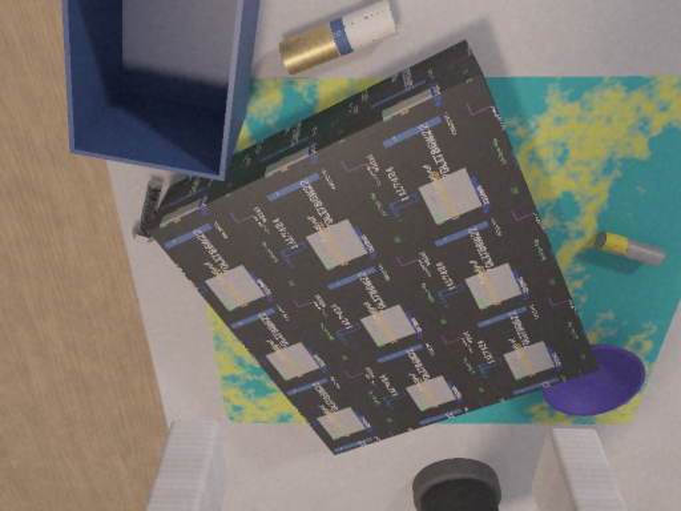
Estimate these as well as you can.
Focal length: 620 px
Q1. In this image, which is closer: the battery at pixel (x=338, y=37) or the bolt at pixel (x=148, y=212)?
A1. The battery.

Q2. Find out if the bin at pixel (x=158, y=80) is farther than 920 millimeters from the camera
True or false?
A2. False.

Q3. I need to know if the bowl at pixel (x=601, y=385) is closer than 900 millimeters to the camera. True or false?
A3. True.

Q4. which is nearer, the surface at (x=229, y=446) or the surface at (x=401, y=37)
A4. The surface at (x=401, y=37).

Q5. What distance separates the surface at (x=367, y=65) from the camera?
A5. ~396 millimeters.

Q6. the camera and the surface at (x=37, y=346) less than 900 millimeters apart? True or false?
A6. False.

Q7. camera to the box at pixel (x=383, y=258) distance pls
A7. ~410 millimeters.

